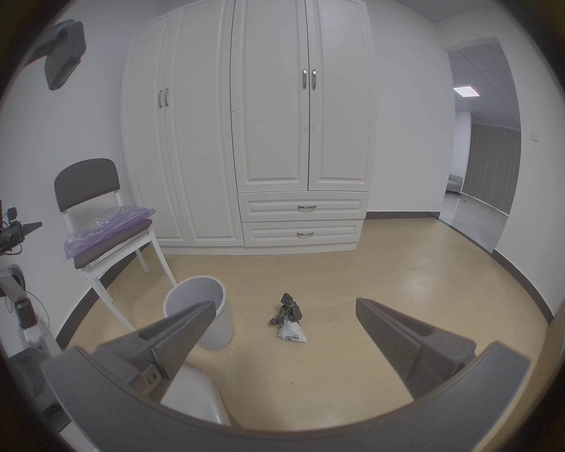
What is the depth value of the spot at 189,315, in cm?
6.5 cm, roughly.
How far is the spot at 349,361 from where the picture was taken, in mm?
The depth is 430 mm.
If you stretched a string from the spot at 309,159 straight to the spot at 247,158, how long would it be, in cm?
33.0 cm or so.
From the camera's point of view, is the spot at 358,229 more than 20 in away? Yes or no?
yes
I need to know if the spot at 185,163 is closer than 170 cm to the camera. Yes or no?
yes
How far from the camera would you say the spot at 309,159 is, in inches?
Around 30.4 in.
